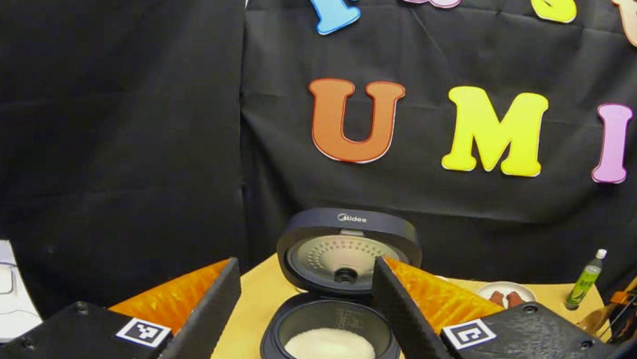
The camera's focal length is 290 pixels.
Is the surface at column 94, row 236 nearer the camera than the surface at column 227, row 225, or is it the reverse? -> the surface at column 94, row 236
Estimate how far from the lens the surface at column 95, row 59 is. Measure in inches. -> 21.4 inches
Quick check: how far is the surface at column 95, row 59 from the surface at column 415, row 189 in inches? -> 41.5 inches
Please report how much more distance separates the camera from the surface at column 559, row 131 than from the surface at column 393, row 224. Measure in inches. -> 10.9 inches
